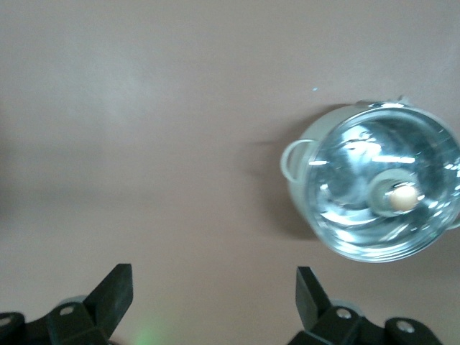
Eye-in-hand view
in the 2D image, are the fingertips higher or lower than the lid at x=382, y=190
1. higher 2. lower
2
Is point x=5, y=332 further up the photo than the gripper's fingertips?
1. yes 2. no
2
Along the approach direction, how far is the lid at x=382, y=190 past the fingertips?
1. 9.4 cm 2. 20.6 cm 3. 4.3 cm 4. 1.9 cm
2
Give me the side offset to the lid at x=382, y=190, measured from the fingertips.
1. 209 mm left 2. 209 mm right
2
